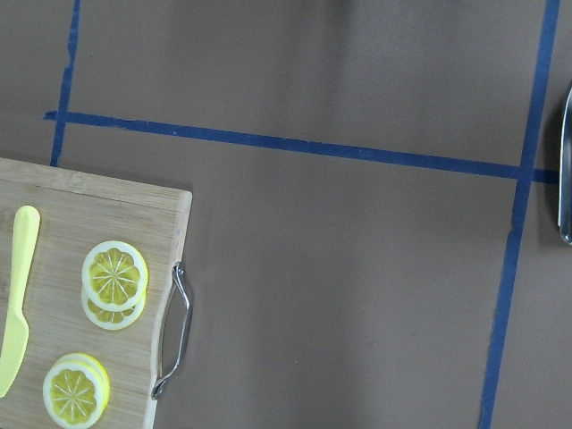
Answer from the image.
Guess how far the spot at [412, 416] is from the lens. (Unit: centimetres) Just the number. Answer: 33.2
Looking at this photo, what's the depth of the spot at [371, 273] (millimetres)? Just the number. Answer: 338
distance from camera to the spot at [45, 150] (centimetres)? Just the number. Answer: 38.6
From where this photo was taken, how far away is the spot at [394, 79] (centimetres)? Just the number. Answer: 33.6
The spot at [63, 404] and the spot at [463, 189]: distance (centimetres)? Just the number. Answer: 38.1
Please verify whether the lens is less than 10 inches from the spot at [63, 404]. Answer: Nope
